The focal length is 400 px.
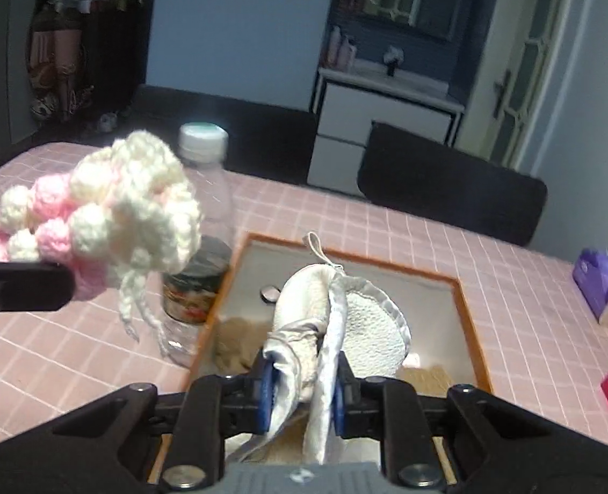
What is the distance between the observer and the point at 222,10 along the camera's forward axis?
1764mm

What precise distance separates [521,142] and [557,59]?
0.324 m

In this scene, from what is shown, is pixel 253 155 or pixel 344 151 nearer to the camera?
pixel 253 155

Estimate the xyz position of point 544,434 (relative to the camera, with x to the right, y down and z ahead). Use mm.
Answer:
(48, 37, 64)

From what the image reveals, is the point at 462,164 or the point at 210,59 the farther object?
the point at 210,59

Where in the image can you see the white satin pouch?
(337, 316)

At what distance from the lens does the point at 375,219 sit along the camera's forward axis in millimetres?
713

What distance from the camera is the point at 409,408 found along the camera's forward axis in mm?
80

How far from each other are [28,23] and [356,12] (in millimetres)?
2288

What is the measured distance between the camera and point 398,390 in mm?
91

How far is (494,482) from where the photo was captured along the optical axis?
0.162 ft

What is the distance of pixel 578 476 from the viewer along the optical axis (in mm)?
46

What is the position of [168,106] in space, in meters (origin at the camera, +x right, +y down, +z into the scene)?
(-0.289, -0.305, 0.795)

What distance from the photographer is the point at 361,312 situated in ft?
0.500

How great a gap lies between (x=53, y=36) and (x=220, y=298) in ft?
10.422

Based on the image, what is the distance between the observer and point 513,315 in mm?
543

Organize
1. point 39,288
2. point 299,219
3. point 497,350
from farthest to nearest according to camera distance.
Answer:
point 299,219 → point 497,350 → point 39,288

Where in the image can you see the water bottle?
(208, 235)

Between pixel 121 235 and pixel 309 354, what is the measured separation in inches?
2.86

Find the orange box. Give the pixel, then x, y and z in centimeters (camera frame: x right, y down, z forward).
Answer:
(471, 327), at (14.4, 6.8, 32.1)
